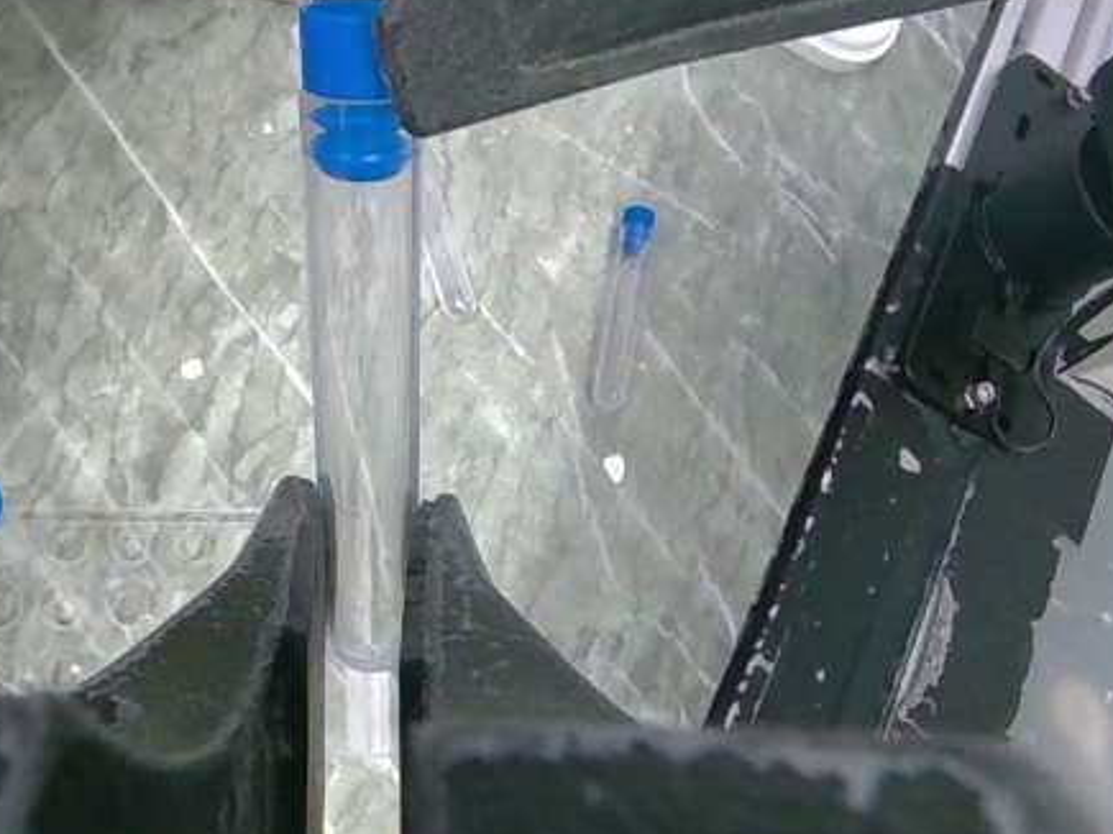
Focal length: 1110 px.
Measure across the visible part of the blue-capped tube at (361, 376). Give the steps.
Real size: about 1.2 cm
Edge pixels: (312, 379), (415, 374)
Apparent size = sqrt((415 - 312)^2 + (379 - 374)^2) = 103 px
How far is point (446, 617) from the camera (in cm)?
9.8
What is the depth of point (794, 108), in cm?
49.2
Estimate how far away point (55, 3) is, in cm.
40.0
